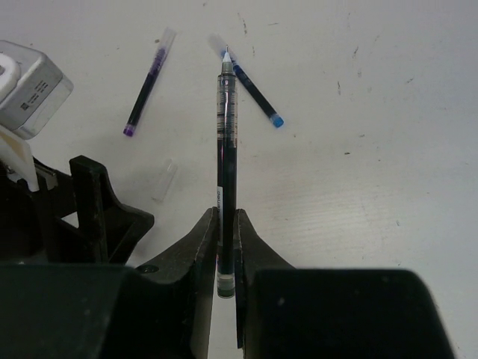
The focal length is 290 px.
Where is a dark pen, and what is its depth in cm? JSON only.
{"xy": [225, 149], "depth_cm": 13.9}
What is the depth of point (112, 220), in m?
0.215
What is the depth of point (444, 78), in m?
0.265
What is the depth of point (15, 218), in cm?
17.2
